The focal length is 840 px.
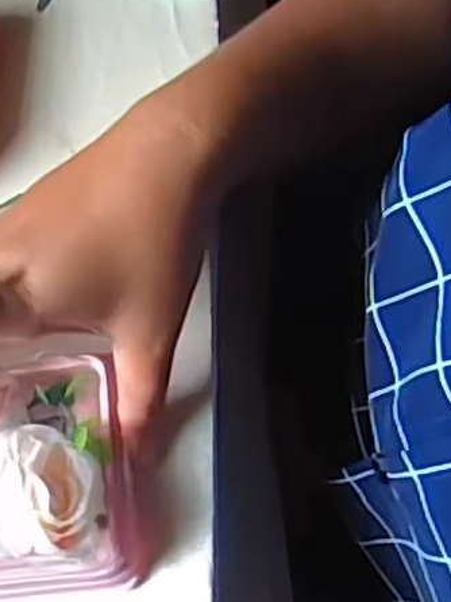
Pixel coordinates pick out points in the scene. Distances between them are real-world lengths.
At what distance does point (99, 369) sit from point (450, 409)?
134 mm

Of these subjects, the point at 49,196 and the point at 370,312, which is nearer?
the point at 49,196

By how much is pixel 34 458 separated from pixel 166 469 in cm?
5.9

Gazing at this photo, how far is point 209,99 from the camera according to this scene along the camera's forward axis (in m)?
0.310

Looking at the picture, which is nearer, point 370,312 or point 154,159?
point 154,159

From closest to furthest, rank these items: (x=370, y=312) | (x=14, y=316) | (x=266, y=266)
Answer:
(x=14, y=316), (x=370, y=312), (x=266, y=266)

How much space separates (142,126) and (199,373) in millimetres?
106

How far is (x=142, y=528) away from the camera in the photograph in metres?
0.333

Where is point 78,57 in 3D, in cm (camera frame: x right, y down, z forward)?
(-7.1, -11.9, 39.9)

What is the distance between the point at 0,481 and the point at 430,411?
160mm

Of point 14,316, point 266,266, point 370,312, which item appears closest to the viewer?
point 14,316

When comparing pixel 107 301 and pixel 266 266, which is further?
pixel 266 266

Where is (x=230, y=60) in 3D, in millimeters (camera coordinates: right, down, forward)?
(2, -94, 325)

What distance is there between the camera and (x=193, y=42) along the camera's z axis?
1.301 feet

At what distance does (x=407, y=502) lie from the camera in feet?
1.091

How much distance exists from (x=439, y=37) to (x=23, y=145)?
7.75 inches

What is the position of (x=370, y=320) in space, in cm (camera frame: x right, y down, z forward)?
(5.8, 0.8, 34.2)

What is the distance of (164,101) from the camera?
314 mm

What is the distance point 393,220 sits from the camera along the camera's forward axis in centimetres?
32.3

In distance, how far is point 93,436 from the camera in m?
0.326

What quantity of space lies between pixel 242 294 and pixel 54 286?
1.071 feet

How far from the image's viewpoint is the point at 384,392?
1.122 ft

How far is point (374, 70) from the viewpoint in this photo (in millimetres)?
363
